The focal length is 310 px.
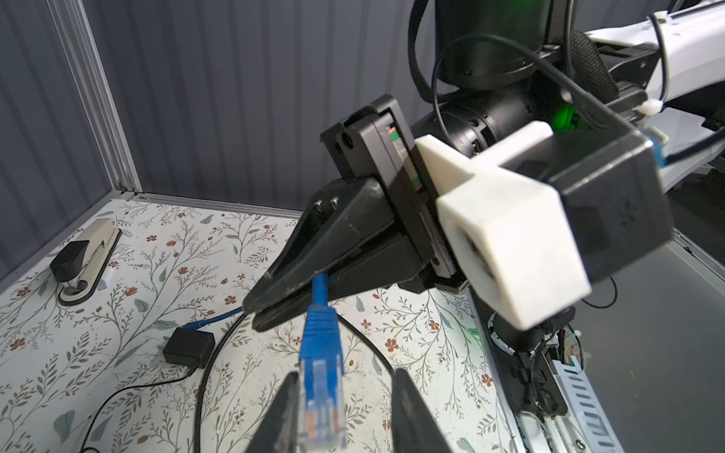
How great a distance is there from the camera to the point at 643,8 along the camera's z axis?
50.7 cm

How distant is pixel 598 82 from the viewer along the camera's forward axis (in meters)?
0.181

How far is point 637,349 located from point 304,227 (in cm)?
58.5

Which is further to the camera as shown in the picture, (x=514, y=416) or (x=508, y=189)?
(x=514, y=416)

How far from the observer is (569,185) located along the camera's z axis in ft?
0.237

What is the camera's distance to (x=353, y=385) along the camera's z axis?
0.401 meters

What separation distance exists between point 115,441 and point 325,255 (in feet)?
1.199

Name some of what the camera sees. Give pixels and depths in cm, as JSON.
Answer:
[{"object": "plug", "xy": [320, 392], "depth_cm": 8.4}]

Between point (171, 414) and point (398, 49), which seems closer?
point (171, 414)

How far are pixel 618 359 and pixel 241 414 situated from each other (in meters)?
0.527

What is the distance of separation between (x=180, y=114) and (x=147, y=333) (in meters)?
0.404

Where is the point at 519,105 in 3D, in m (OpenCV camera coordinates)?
(0.092, -0.068, 0.186)

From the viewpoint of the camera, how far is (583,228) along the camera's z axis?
0.075m

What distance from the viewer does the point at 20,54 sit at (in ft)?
1.443

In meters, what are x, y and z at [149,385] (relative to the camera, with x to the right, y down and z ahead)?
(-0.249, 0.173, 0.356)

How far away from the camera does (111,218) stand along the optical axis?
523 mm

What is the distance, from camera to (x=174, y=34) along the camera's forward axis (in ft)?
1.700
